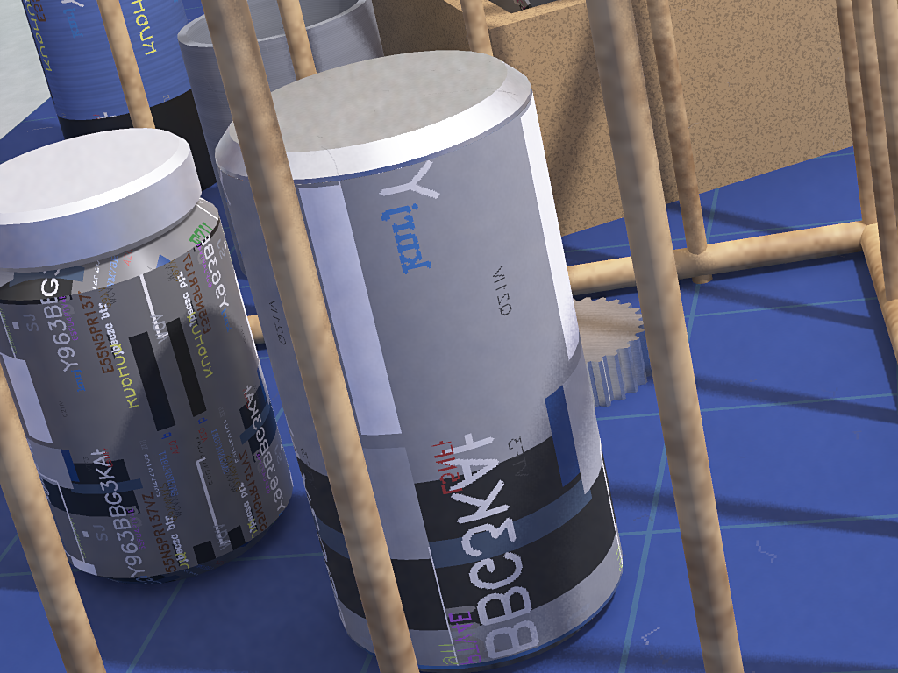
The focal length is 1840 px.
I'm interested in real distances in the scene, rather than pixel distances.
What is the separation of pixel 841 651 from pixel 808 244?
0.194m

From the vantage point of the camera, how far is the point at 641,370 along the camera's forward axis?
50.1cm

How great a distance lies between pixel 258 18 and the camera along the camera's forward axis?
0.644 meters

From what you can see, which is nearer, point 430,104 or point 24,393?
point 430,104

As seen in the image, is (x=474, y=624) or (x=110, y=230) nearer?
(x=474, y=624)

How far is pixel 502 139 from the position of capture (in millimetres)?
356

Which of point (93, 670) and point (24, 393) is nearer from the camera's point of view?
point (93, 670)

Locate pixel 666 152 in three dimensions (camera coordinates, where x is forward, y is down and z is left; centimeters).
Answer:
(61.3, -6.2, -7.3)

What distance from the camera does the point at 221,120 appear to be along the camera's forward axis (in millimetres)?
605

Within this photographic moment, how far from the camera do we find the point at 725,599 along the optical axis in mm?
288

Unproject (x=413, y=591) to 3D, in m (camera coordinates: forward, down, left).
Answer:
(0.386, 0.054, 0.007)

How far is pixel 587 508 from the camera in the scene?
0.393 metres

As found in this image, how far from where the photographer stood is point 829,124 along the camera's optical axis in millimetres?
627

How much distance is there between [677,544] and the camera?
0.427 meters

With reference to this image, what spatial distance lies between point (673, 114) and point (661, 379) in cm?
27.3

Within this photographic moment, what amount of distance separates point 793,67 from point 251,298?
19.8 cm

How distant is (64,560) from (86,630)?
0.013 m
